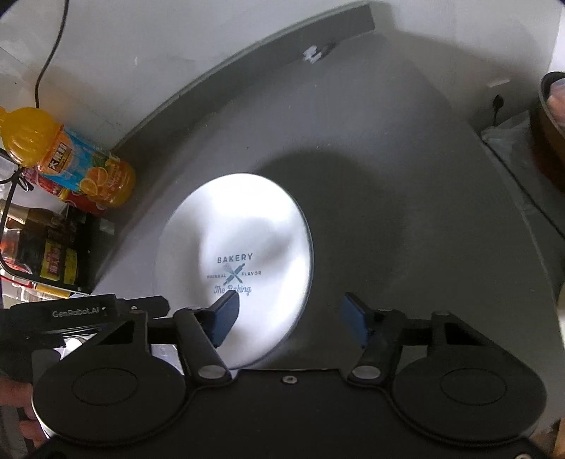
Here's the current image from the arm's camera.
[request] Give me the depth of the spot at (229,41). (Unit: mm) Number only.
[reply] 260
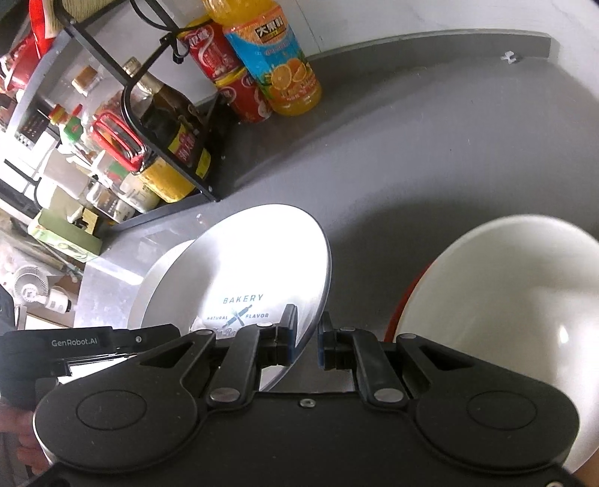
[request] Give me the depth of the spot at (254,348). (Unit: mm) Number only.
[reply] 80
